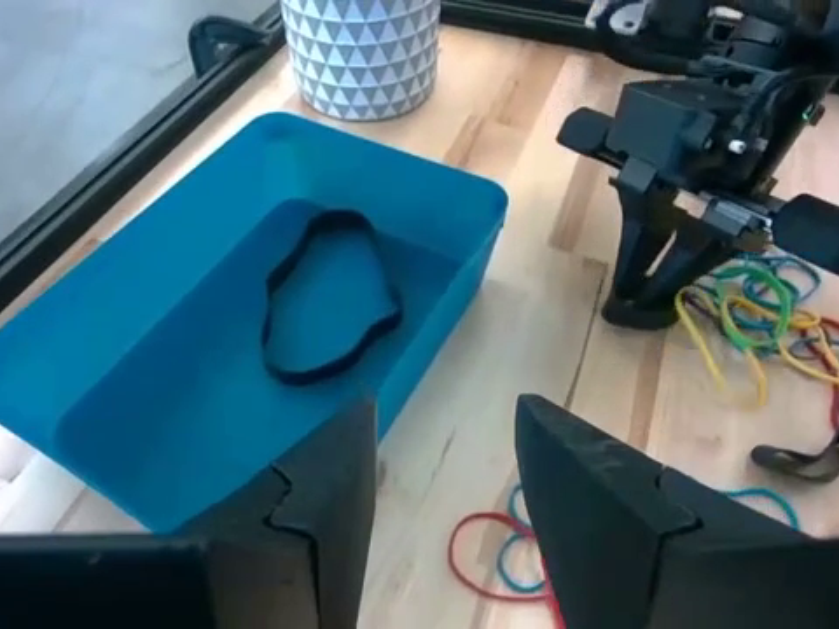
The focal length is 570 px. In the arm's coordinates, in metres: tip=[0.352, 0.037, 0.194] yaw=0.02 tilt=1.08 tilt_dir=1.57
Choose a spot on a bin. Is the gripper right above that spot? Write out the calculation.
Bin: pixel (114, 352)
Where the gripper would land: below the image
Gap right in the image ≈ -0.178 m
Gap up in the image ≈ 0.157 m
Image right, in the arm's axes = (cos(yaw), sin(yaw)) = (cos(0.02), sin(0.02)) = (1.000, 0.020)
Image up, in the arm's axes = (-sin(yaw), cos(yaw)) = (-0.020, 1.000)
Move = gap right × image right + gap up × image up = -0.178 × (1.000, 0.020) + 0.157 × (-0.020, 1.000) = (-0.181, 0.153) m
Goal = tip + move = (0.352, 0.037) + (-0.181, 0.153) = (0.171, 0.190) m
Length of the move = √((-0.181)² + 0.153²) = 0.237 m
Lined up (within 0.02 m)? 0.237 ≥ 0.02, so no
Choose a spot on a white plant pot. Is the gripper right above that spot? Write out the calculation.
White plant pot: pixel (360, 55)
Where the gripper would land: below the image
Gap right in the image ≈ -0.035 m
Gap up in the image ≈ 0.389 m
Image right, in the arm's axes = (cos(yaw), sin(yaw)) = (cos(0.02), sin(0.02)) = (1.000, 0.020)
Image up, in the arm's axes = (-sin(yaw), cos(yaw)) = (-0.020, 1.000)
Move = gap right × image right + gap up × image up = -0.035 × (1.000, 0.020) + 0.389 × (-0.020, 1.000) = (-0.043, 0.388) m
Goal = tip + move = (0.352, 0.037) + (-0.043, 0.388) = (0.309, 0.425) m
Length of the move = √((-0.043)² + 0.388²) = 0.390 m
Lined up (within 0.02 m)? 0.390 ≥ 0.02, so no
